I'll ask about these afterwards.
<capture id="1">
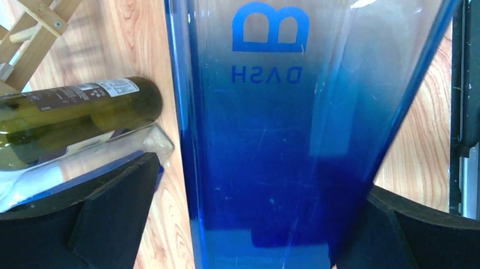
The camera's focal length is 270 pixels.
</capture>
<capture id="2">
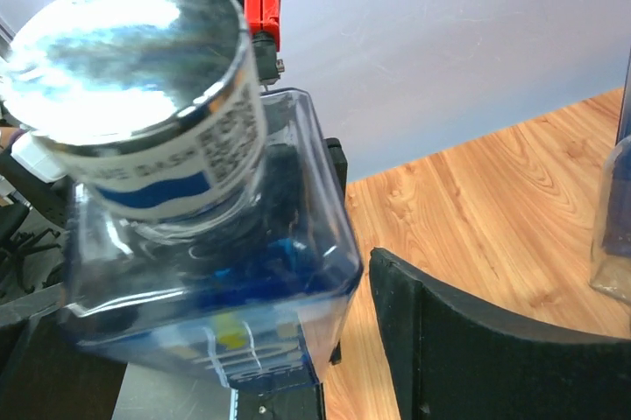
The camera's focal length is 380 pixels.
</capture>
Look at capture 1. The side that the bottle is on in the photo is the left.
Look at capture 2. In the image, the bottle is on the right.
